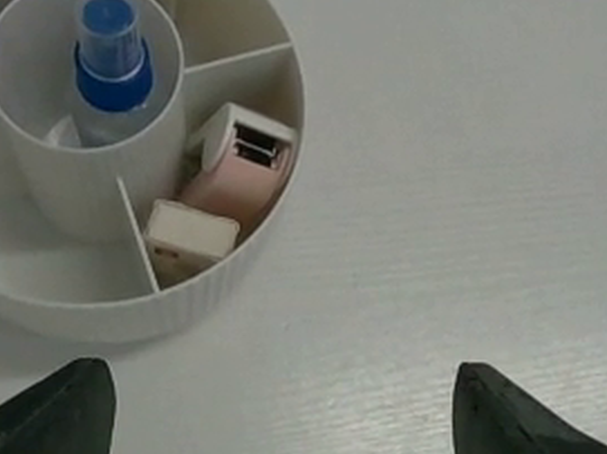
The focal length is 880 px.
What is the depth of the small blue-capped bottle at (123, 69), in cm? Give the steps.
Real span ≈ 2.2 cm
Opposite edges: (75, 69), (151, 69)
Span in pixels = 151 - 75 = 76 px
Distance = focal length · real span / span in pixels = 880 · 2.2 / 76 = 25.5 cm
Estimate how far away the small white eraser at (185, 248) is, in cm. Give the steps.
Real span ≈ 2.7 cm
Opposite edges: (145, 236), (220, 259)
Span in pixels = √((220 - 145)² + (259 - 236)²) = 78 px
Distance = focal length · real span / span in pixels = 880 · 2.7 / 78 = 30.5 cm
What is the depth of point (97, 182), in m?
0.290
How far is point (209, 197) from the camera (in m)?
0.308
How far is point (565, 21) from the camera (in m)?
0.439
